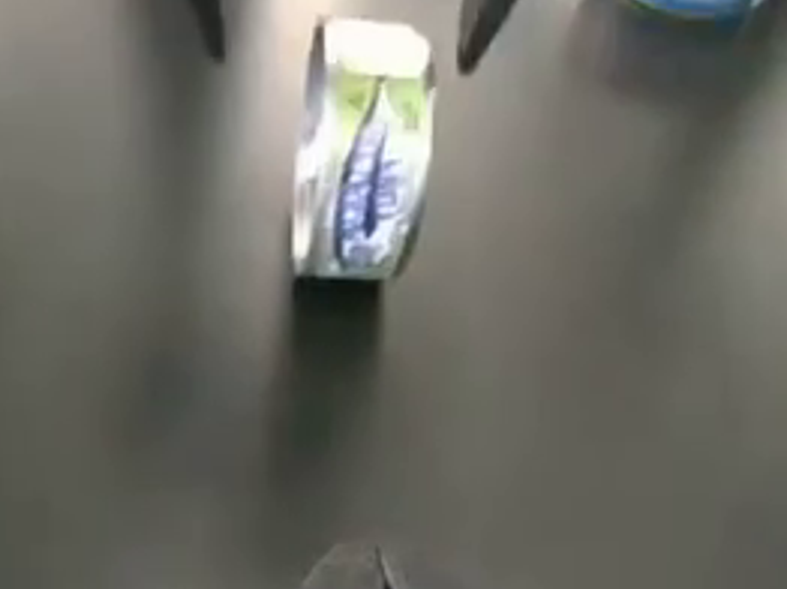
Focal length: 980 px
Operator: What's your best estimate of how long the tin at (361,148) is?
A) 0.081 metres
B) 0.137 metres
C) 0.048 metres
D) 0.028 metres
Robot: A
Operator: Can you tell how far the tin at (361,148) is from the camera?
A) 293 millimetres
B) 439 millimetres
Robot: A
